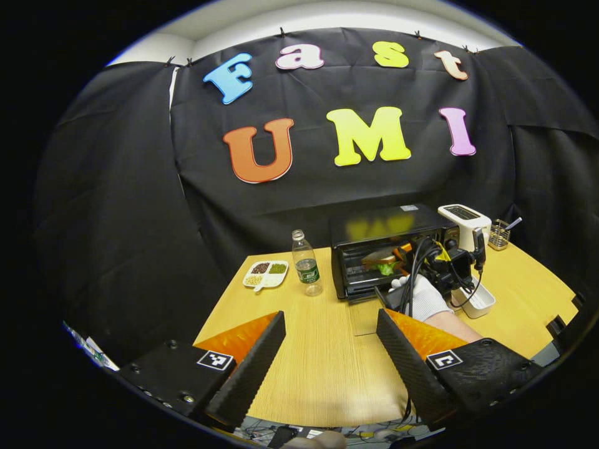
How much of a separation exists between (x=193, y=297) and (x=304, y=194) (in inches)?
28.79

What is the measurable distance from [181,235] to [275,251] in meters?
0.447

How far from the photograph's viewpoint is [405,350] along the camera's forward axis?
7.4cm

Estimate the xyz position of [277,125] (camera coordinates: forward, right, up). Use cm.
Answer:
(74.4, -10.8, 47.4)

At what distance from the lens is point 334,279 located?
17.91 inches

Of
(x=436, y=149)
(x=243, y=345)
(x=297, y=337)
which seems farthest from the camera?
(x=436, y=149)

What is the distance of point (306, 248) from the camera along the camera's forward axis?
49.2cm

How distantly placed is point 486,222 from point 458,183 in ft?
1.437

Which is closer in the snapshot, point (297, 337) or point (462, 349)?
point (462, 349)

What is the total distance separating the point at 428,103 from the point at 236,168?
0.959m

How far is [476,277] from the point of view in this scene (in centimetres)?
38.2

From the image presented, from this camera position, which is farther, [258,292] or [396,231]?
[258,292]

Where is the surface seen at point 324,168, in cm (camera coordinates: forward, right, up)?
(79.0, 9.6, 26.3)

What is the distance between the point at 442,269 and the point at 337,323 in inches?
11.13

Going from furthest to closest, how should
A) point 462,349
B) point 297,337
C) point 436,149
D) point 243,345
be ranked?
point 436,149, point 297,337, point 243,345, point 462,349

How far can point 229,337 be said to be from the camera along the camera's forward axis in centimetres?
9.9

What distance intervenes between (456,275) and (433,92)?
38.65 inches

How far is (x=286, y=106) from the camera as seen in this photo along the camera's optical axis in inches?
28.07

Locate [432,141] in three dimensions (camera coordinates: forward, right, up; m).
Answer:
(0.682, 0.580, 0.444)

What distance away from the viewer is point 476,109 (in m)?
0.534

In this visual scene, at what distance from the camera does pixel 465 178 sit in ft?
2.265

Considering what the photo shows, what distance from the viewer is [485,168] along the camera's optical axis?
0.642 metres

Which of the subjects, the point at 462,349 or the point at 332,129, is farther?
the point at 332,129
